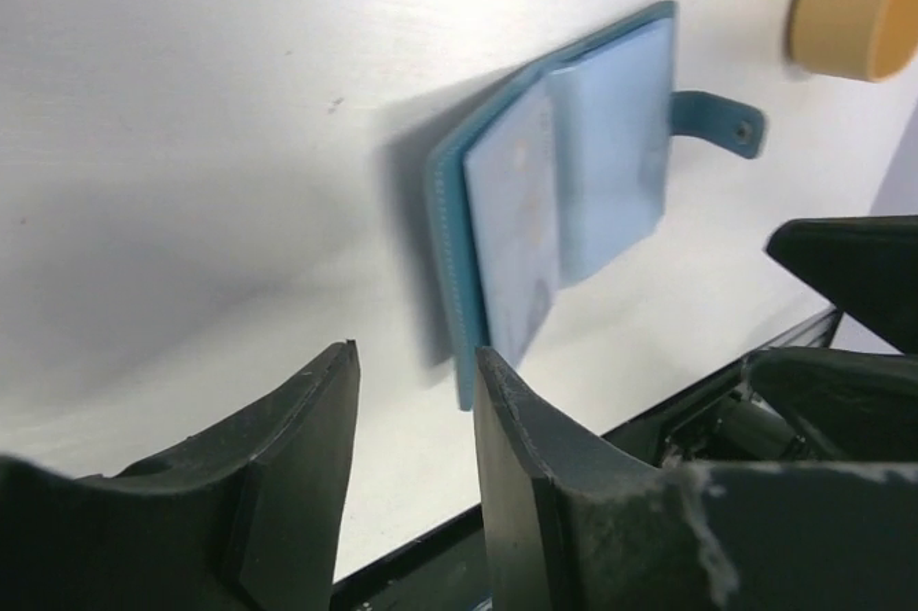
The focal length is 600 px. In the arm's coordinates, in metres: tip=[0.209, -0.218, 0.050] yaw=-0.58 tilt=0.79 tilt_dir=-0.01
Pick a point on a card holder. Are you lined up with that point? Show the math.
Card holder: at (546, 170)
Going straight down, the gripper lands at: (318, 284)
Gap right in the picture ≈ 0.087 m
Gap up in the picture ≈ 0.021 m
Picture right, in the arm's axes = (cos(yaw), sin(yaw)) = (cos(-0.58), sin(-0.58)) = (0.836, -0.548)
Picture up, in the arm's axes = (-sin(yaw), cos(yaw)) = (0.548, 0.836)
Move = gap right × picture right + gap up × picture up = 0.087 × (0.836, -0.548) + 0.021 × (0.548, 0.836) = (0.084, -0.030) m
Target = tip + move = (0.209, -0.218) + (0.084, -0.030) = (0.293, -0.248) m
Length of the move = √(0.084² + (-0.030)²) = 0.089 m
Lined up (within 0.02 m)? 0.089 ≥ 0.02, so no
